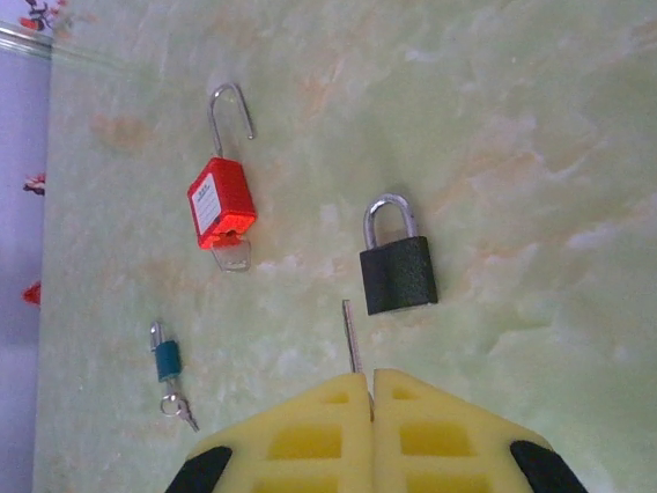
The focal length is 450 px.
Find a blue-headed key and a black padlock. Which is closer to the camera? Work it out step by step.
Blue-headed key: at (165, 359), depth ≈ 32.5 cm
Black padlock: at (398, 258), depth ≈ 18.5 cm
Compare the depths: 18.5 < 32.5
Closer: black padlock
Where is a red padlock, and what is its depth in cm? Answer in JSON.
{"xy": [221, 204], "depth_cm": 26.6}
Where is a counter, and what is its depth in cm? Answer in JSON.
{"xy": [567, 113], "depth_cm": 15.5}
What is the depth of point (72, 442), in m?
0.48
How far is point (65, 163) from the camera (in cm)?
58.5
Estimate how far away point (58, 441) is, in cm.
51.4
